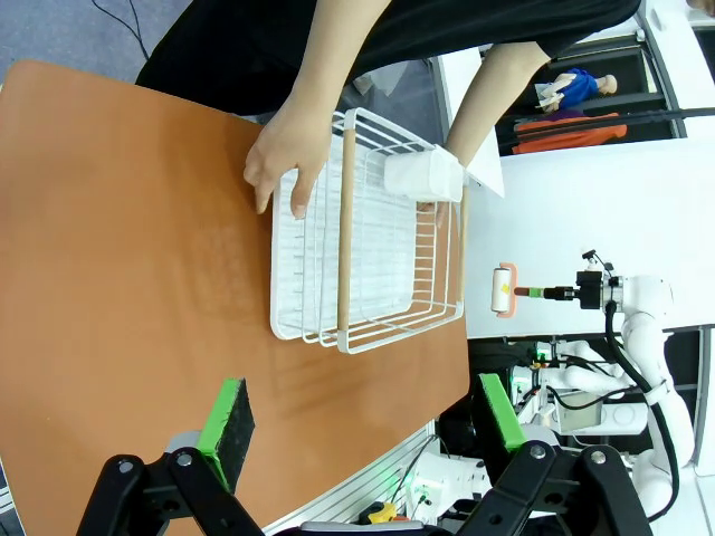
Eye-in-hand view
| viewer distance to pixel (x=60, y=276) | 0.32 metres |
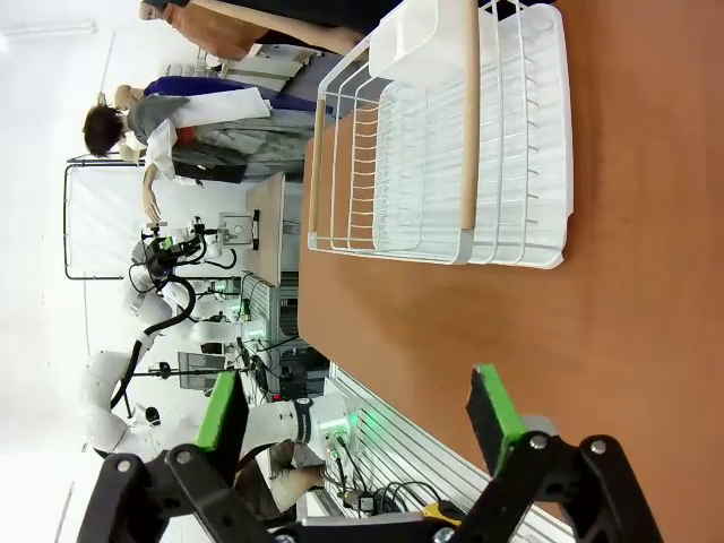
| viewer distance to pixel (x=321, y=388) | 2.29 metres |
